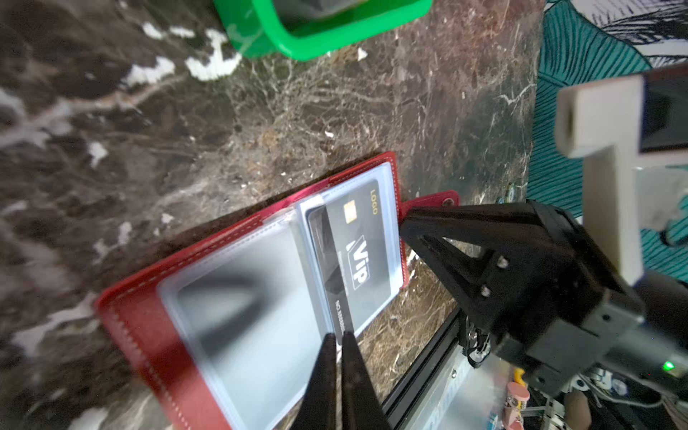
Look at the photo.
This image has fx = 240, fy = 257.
Operator: Is it an upward or downward move in the gripper's image to point at the green tray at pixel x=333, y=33?
Robot: up
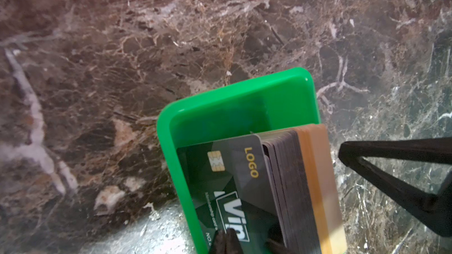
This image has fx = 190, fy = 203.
Operator: Is it an upward or downward move in the gripper's image to point at the green tray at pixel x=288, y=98?
Robot: up
